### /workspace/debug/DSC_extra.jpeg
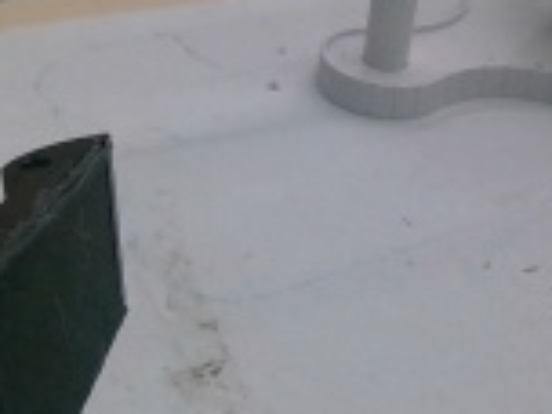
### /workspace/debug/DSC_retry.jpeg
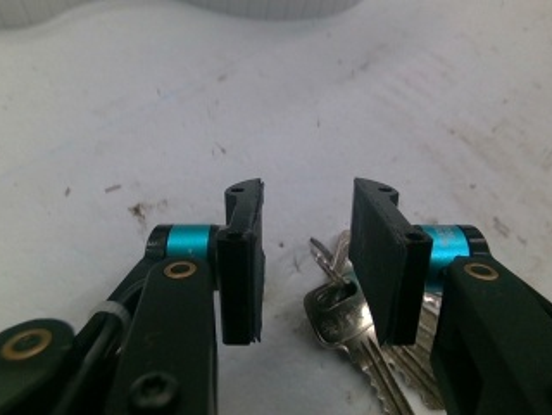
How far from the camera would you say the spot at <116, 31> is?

0.175 m.

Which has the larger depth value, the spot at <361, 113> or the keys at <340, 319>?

The spot at <361, 113>.

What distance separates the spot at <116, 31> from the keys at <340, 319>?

0.162 m.

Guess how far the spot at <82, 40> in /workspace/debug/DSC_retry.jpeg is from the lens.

0.168 m.

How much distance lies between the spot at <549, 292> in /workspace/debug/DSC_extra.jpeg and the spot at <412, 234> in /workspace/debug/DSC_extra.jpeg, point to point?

0.050 m.

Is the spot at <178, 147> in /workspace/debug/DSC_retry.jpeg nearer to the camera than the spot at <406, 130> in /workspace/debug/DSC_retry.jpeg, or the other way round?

The spot at <178, 147> in /workspace/debug/DSC_retry.jpeg.

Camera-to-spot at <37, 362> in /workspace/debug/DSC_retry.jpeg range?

0.053 m.

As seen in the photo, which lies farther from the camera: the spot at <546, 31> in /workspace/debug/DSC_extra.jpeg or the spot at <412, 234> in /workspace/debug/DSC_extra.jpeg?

The spot at <546, 31> in /workspace/debug/DSC_extra.jpeg.

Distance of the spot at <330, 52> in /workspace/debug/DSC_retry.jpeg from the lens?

0.196 m.

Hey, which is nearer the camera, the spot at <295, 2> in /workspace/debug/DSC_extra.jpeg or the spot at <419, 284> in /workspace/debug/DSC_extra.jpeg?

The spot at <419, 284> in /workspace/debug/DSC_extra.jpeg.

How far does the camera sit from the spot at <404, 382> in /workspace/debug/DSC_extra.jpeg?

0.222 m.

